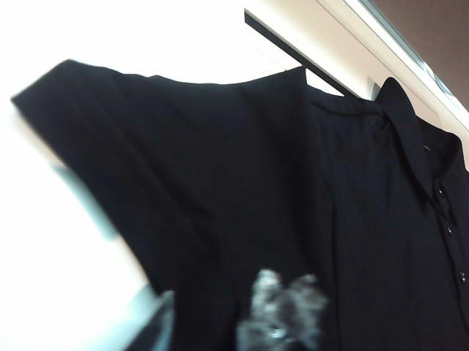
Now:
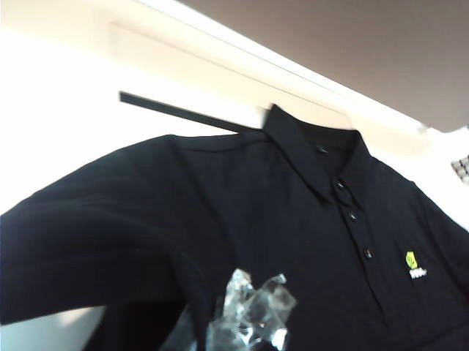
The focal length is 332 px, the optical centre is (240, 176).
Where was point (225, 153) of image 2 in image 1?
[342, 118]
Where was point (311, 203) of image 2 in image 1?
[415, 204]
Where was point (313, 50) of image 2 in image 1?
[430, 31]
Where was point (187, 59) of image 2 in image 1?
out of view
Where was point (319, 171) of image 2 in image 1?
[425, 169]
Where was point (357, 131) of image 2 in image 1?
[456, 135]
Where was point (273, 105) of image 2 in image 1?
[388, 79]
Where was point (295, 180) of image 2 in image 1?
[402, 172]
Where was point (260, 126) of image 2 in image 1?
[370, 100]
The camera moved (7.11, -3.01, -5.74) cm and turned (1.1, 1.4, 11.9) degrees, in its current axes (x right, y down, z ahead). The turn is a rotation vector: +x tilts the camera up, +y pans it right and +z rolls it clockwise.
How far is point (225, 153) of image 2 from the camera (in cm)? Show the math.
Match in image 1: (342, 118)
Lens distortion: small
Corrected for the turn = (342, 118) rotated by (-1.1, -1.4, -11.9) degrees = (320, 106)
Shift in x = 320 − 225 = 95 px
Pixels from centre = 320 − 240 = 80 px
Depth = (focal length × move right − pixels from centre × move ahead) ÷ shift = (332 × 7.11 − 80 × (-5.74)) ÷ 95 = (2360.52 − (-459.2)) ÷ 95 = 2819.72 ÷ 95 = 29.7 cm
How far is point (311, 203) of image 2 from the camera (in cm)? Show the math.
Match in image 1: (415, 204)
Lens distortion: small
Corrected for the turn = (415, 204) rotated by (-1.1, -1.4, -11.9) degrees = (408, 175)
Shift in x = 408 − 311 = 97 px
Pixels from centre = 408 − 240 = 168 px
Depth = (focal length × move right − pixels from centre × move ahead) ÷ shift = (332 × 7.11 − 168 × (-5.74)) ÷ 97 = (2360.52 − (-964.32)) ÷ 97 = 3324.84 ÷ 97 = 34.3 cm
